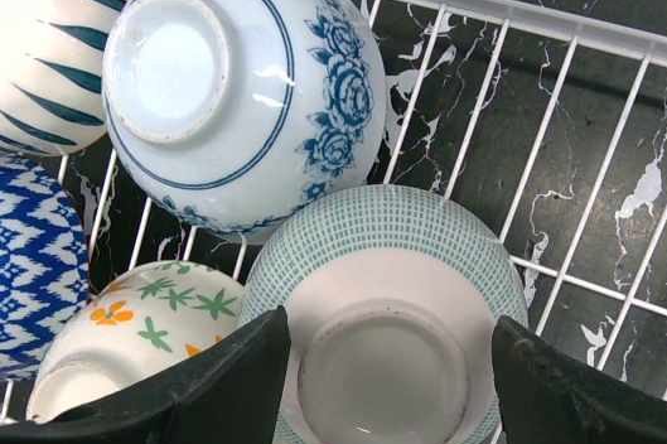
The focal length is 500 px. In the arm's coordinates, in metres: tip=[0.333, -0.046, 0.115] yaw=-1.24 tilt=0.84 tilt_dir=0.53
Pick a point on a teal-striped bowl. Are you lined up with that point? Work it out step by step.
Teal-striped bowl: pixel (38, 47)
Where the gripper would land if it went straight down: (388, 326)
Offset right in the picture ≈ -0.141 m
Offset up in the picture ≈ 0.099 m
Picture right, in the arm's axes = (cos(yaw), sin(yaw)) = (cos(-1.24), sin(-1.24)) = (0.325, -0.946)
Picture up, in the arm's axes = (-sin(yaw), cos(yaw)) = (0.946, 0.325)
Move = offset right × picture right + offset up × picture up = -0.141 × (0.325, -0.946) + 0.099 × (0.946, 0.325) = (0.048, 0.166) m
New position = tip + move = (0.333, -0.046) + (0.048, 0.166) = (0.381, 0.120) m
Length of the move = √(0.048² + 0.166²) = 0.173 m
Lined up (within 0.02 m)? 0.173 ≥ 0.02, so no
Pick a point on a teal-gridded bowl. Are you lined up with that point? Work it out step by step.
Teal-gridded bowl: pixel (378, 241)
Where the gripper would land if it went straight down: (388, 326)
Offset right in the picture ≈ -0.003 m
Offset up in the picture ≈ 0.025 m
Picture right, in the arm's axes = (cos(yaw), sin(yaw)) = (cos(-1.24), sin(-1.24)) = (0.325, -0.946)
Picture up, in the arm's axes = (-sin(yaw), cos(yaw)) = (0.946, 0.325)
Move = offset right × picture right + offset up × picture up = -0.003 × (0.325, -0.946) + 0.025 × (0.946, 0.325) = (0.023, 0.011) m
New position = tip + move = (0.333, -0.046) + (0.023, 0.011) = (0.356, -0.035) m
Length of the move = √(0.023² + 0.011²) = 0.025 m
Lined up (within 0.02 m)? 0.025 ≥ 0.02, so no
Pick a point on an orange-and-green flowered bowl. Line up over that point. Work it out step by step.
Orange-and-green flowered bowl: pixel (139, 317)
Where the gripper would land if it went straight down: (388, 326)
Offset right in the picture ≈ -0.100 m
Offset up in the picture ≈ -0.004 m
Picture right, in the arm's axes = (cos(yaw), sin(yaw)) = (cos(-1.24), sin(-1.24)) = (0.325, -0.946)
Picture up, in the arm's axes = (-sin(yaw), cos(yaw)) = (0.946, 0.325)
Move = offset right × picture right + offset up × picture up = -0.100 × (0.325, -0.946) + (-0.004) × (0.946, 0.325) = (-0.036, 0.093) m
New position = tip + move = (0.333, -0.046) + (-0.036, 0.093) = (0.297, 0.047) m
Length of the move = √((-0.036)² + 0.093²) = 0.100 m
Already lined up (within 0.02 m)? 0.100 ≥ 0.02, so no
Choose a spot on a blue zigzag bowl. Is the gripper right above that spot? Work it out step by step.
Blue zigzag bowl: pixel (32, 273)
Where the gripper would land if it went straight down: (388, 326)
Offset right in the picture ≈ -0.161 m
Offset up in the picture ≈ 0.011 m
Picture right, in the arm's axes = (cos(yaw), sin(yaw)) = (cos(-1.24), sin(-1.24)) = (0.325, -0.946)
Picture up, in the arm's axes = (-sin(yaw), cos(yaw)) = (0.946, 0.325)
Move = offset right × picture right + offset up × picture up = -0.161 × (0.325, -0.946) + 0.011 × (0.946, 0.325) = (-0.042, 0.156) m
New position = tip + move = (0.333, -0.046) + (-0.042, 0.156) = (0.291, 0.110) m
Length of the move = √((-0.042)² + 0.156²) = 0.162 m
Lined up (within 0.02 m)? 0.162 ≥ 0.02, so no
